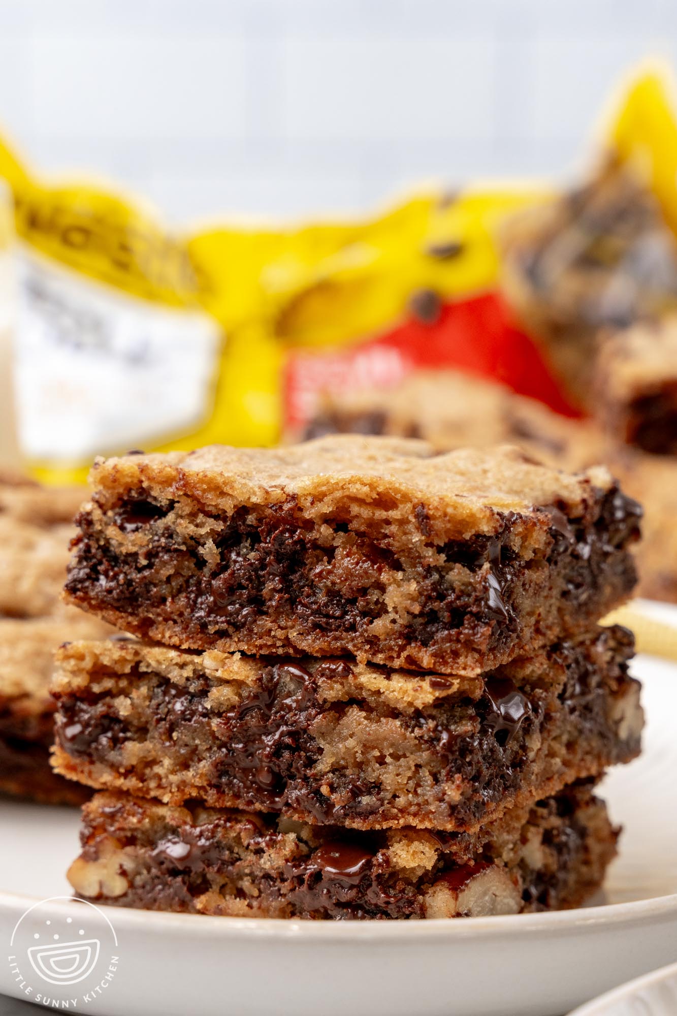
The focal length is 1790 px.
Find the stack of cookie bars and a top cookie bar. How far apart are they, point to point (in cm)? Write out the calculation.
Stack of cookie bars: pixel (347, 678), depth ≈ 20.9 cm
Top cookie bar: pixel (355, 552), depth ≈ 20.9 cm
Gap in the image plane ≈ 1.5 cm
Depth gap = 20.9 − 20.9 = 0.0 cm
Straight-line distance = √(gap in the image plane² + depth gap²) = √(1.5² + 0.0²) = 1.5 cm
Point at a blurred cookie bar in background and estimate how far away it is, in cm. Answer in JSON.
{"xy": [458, 418], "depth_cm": 41.2}
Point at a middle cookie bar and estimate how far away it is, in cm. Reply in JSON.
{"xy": [346, 728], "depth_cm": 21.0}
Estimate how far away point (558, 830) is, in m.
0.233
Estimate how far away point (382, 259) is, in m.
0.495
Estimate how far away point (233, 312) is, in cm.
49.7
